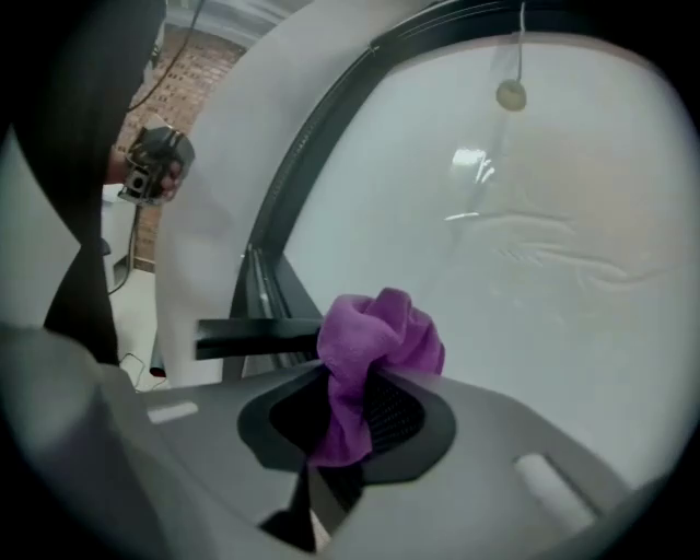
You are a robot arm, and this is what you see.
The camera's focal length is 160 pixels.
What's the spatial distance between the purple cloth located at (372, 349) and point (324, 132) (cm)? Roughly is fine.
=> 52 centimeters
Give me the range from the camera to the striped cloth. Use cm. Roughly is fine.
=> not in the image
